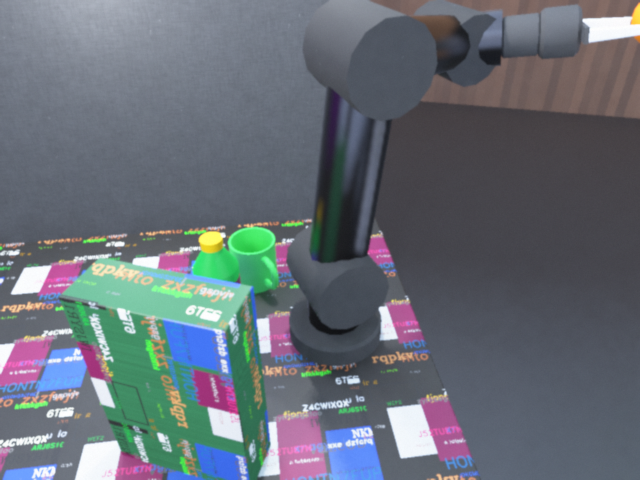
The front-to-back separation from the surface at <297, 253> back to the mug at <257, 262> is 11.1 cm.
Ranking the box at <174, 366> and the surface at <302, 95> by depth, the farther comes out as the surface at <302, 95>.
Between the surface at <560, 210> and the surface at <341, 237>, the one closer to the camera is the surface at <341, 237>.
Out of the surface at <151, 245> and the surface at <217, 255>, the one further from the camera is the surface at <151, 245>.
